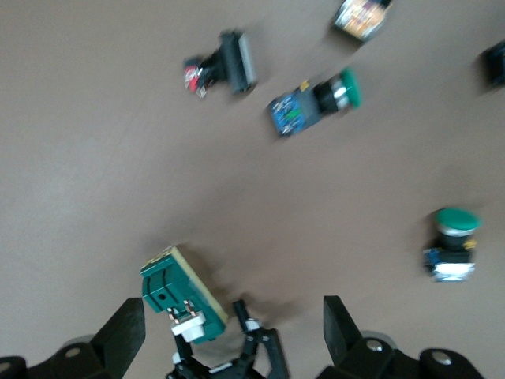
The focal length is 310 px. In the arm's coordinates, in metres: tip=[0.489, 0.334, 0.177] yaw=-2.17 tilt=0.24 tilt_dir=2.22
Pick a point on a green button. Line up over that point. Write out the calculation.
Green button: pixel (456, 219)
Going straight down, the gripper lands at: (255, 190)
Error right in the image: about 0.207 m
Error up in the image: about -0.023 m
Image right, in the arm's axes = (cos(yaw), sin(yaw)) = (cos(-2.17), sin(-2.17)) = (-0.564, -0.826)
Image up, in the arm's axes = (-sin(yaw), cos(yaw)) = (0.826, -0.564)
Move = error right * image right + error up * image up = 0.207 * (-0.564, -0.826) + (-0.023) * (0.826, -0.564) = (-0.136, -0.158) m
Target = tip + move = (0.489, 0.334) + (-0.136, -0.158) = (0.353, 0.176) m
Distance to move = sqrt((-0.136)^2 + (-0.158)^2) = 0.208 m
Lined up before the move (within 0.02 m)? 0.208 >= 0.02, so no
